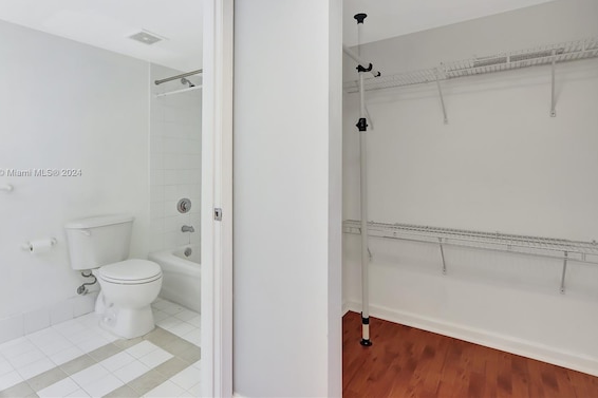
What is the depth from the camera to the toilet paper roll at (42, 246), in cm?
215.4
